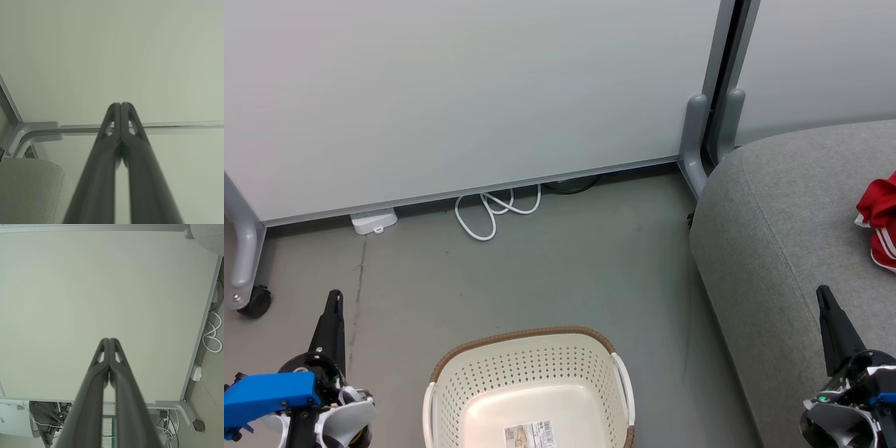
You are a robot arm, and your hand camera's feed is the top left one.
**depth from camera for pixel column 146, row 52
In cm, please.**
The depth is 66.9 cm.

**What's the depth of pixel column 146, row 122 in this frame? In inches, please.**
Its depth is about 35.1 in.

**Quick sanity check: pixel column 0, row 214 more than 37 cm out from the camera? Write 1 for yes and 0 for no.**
1

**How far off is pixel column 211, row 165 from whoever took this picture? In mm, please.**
The depth is 1075 mm.

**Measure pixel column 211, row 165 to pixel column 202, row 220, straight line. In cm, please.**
Roughly 71.9 cm in a straight line.

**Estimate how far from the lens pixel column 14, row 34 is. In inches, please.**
25.8 in from the camera.

